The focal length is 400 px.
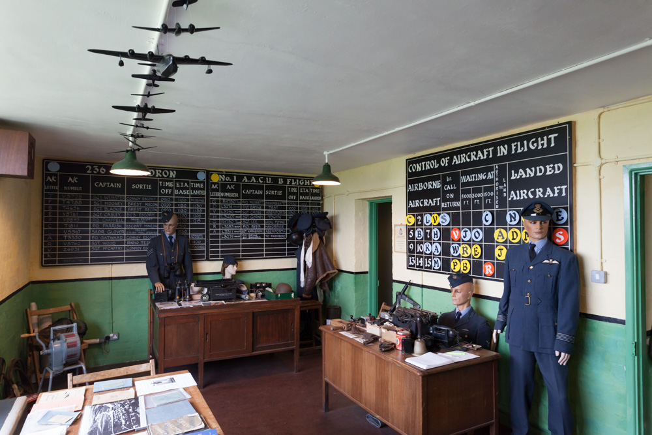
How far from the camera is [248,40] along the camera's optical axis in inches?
82.7

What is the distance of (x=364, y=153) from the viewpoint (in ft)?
16.9

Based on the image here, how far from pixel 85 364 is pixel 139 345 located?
0.87 m

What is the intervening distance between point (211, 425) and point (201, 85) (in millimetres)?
2101

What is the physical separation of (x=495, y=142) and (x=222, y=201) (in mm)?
4085

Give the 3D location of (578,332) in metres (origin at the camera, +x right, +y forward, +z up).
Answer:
(2.11, 3.38, -0.96)

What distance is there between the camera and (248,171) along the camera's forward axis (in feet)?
21.4

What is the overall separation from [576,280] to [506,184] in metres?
1.13

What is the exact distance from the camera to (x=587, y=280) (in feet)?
10.9

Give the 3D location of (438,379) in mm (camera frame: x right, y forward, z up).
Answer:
(833, 2990, -1198)

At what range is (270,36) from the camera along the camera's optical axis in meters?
2.07

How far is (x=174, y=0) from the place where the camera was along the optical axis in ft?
5.60

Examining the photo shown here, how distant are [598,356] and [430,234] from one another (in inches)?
82.0

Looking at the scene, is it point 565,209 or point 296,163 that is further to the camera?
point 296,163

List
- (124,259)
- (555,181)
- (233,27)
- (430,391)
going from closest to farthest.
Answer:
(233,27) < (430,391) < (555,181) < (124,259)

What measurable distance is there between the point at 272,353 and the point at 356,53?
5.04m

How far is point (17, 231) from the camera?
14.8ft

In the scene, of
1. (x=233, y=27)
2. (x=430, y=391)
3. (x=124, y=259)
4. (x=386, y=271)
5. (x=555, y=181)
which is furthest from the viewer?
(x=386, y=271)

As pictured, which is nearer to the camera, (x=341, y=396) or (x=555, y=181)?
(x=555, y=181)

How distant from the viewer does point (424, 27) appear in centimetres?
199

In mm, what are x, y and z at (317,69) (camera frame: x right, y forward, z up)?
(-54, 2486, 912)

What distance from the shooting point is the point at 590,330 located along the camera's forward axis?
3307mm

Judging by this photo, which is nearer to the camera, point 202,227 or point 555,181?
point 555,181
